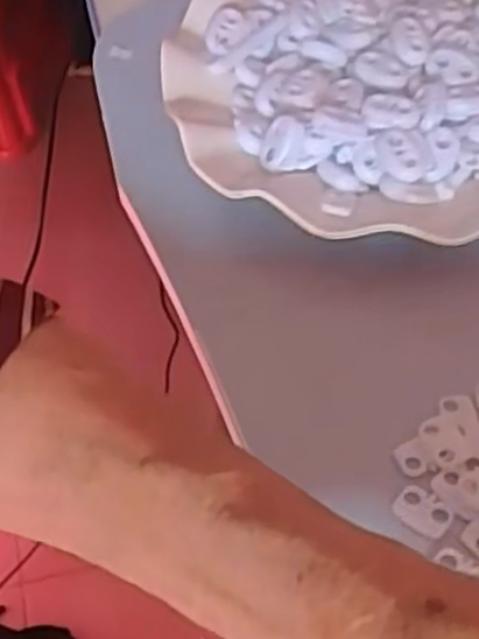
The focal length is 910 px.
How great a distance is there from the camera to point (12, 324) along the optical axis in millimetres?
267

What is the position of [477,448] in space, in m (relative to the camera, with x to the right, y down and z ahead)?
(0.076, 0.041, 0.284)

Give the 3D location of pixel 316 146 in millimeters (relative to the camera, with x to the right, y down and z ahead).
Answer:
(29, -65, 346)

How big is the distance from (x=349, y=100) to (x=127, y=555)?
20.0cm

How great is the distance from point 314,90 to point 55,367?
16.8 centimetres

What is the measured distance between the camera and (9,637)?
987 mm

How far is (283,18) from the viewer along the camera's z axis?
1.294 feet

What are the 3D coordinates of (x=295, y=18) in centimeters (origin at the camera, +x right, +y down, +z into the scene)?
(2.4, -12.6, 39.0)

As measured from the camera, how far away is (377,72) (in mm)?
359

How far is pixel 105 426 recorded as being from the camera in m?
0.24

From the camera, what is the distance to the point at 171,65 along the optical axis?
0.38 metres

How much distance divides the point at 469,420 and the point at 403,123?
11.7cm

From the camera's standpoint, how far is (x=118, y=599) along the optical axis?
99.7 cm

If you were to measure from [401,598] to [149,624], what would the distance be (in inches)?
33.61

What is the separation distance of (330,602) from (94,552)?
0.280 feet

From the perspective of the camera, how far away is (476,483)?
0.28 m

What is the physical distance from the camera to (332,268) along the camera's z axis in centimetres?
32.8
